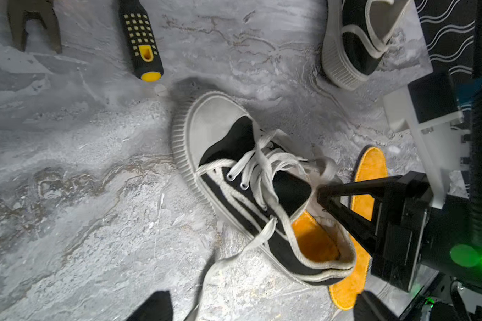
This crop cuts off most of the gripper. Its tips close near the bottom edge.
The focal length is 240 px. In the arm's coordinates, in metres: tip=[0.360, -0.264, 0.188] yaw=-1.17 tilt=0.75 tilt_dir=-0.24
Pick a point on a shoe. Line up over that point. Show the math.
Shoe: at (254, 191)
Spot straight below the gripper: (183, 241)
Gap right in the image ≈ 0.054 m
Gap up in the image ≈ 0.049 m
Image right, in the arm's axes = (cos(yaw), sin(yaw)) = (cos(-1.17), sin(-1.17)) = (0.390, -0.921)
Image up, in the arm's axes = (-sin(yaw), cos(yaw)) = (0.921, 0.390)
Move = gap right * image right + gap up * image up = 0.054 * (0.390, -0.921) + 0.049 * (0.921, 0.390) = (0.066, -0.031) m
Target = tip + move = (0.360, -0.264) + (0.066, -0.031) = (0.426, -0.295) m
Distance to move = sqrt(0.066^2 + (-0.031)^2) = 0.073 m
Lined up before moving (within 0.02 m)? 0.073 >= 0.02, so no
